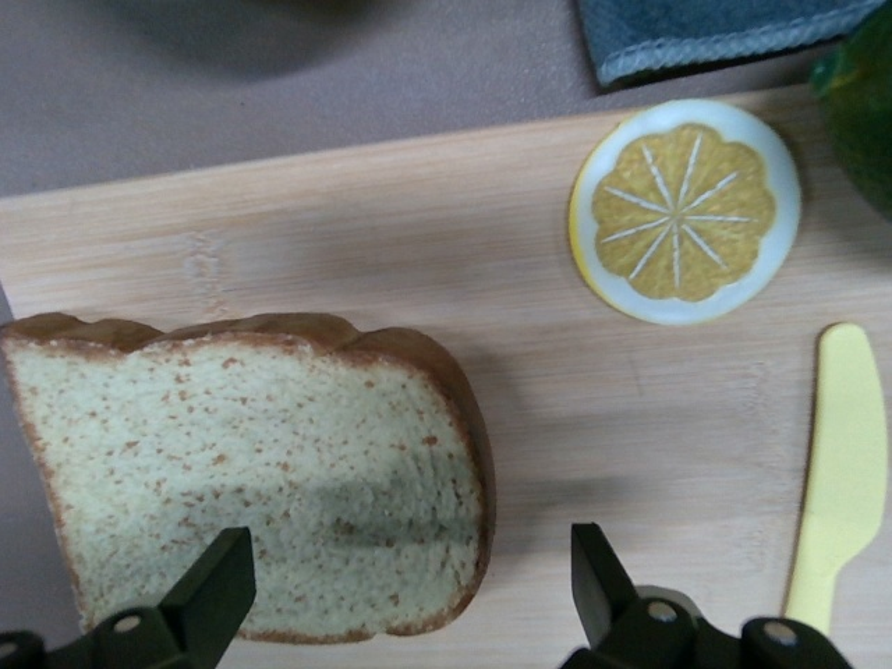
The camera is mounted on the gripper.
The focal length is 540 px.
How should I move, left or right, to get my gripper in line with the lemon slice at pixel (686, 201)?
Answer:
Looks like right.
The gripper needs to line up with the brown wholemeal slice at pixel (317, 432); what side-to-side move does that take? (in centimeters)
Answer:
About 2.8 cm to the left.
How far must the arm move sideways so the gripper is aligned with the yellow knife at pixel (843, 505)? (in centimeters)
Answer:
Estimate: 13.2 cm to the right.
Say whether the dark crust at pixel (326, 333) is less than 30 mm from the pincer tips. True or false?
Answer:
false
